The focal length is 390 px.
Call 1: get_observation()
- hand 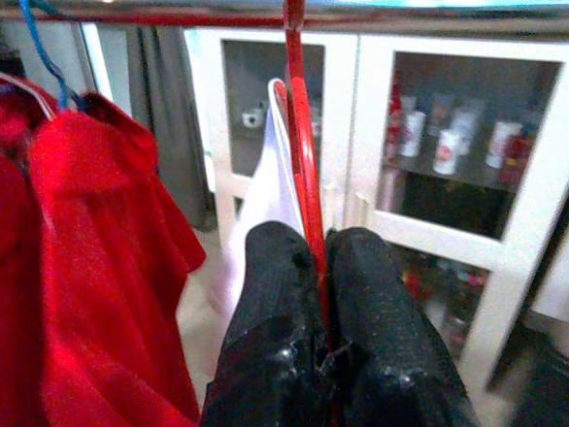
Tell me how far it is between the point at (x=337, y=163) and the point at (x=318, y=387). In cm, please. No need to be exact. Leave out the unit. 74
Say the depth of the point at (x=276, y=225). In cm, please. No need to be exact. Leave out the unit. 9
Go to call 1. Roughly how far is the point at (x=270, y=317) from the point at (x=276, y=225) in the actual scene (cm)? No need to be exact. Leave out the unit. 3
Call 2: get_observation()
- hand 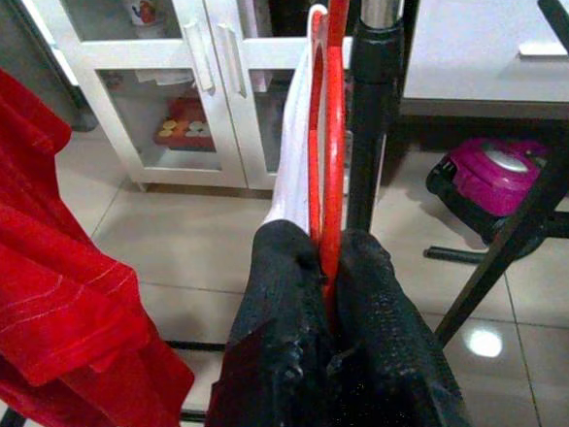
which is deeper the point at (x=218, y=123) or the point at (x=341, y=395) point at (x=218, y=123)
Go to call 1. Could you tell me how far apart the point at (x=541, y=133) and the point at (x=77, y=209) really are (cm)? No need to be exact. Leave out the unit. 62
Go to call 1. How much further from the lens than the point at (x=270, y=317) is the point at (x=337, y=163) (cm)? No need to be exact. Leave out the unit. 72
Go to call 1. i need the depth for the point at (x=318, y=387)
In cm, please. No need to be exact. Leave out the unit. 6
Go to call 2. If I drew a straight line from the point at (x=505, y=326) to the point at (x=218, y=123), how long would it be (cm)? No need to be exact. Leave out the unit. 78
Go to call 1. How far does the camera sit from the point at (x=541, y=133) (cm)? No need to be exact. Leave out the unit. 58
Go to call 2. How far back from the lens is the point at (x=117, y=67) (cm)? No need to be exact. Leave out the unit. 86
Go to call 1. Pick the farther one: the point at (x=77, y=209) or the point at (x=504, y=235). point at (x=504, y=235)
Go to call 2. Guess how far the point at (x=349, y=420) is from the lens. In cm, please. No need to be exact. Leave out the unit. 6
